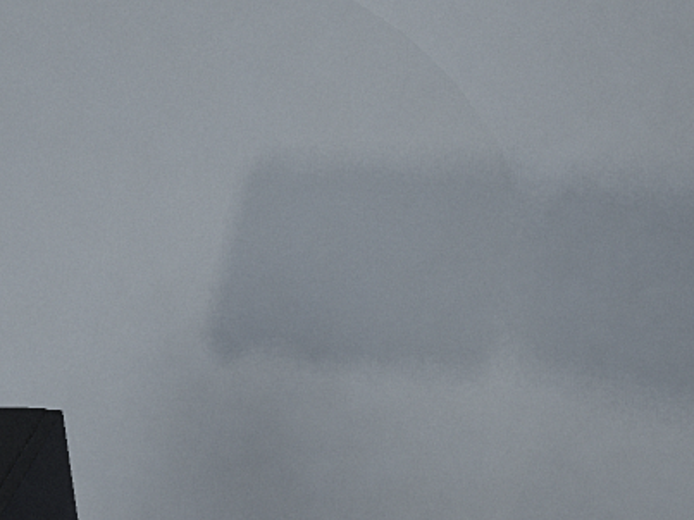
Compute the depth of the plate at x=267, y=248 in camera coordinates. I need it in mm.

198

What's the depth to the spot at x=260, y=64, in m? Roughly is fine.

0.21

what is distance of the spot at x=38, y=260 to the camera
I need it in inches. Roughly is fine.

8

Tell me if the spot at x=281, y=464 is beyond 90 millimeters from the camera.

yes

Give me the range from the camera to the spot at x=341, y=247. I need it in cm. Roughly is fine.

20

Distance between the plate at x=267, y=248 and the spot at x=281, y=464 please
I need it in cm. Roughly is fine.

4

